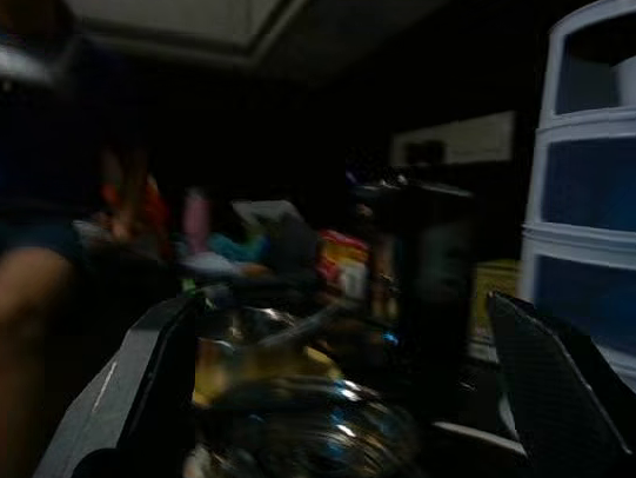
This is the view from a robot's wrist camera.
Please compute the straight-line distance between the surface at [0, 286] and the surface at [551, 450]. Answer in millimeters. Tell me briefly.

888 millimeters

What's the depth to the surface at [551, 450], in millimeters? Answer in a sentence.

The depth is 83 millimeters.

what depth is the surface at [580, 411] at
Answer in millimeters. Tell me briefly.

About 76 millimeters from the camera.

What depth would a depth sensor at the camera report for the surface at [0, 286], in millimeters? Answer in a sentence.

Its depth is about 768 millimeters.

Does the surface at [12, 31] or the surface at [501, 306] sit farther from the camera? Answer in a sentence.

I'd go with the surface at [12, 31].

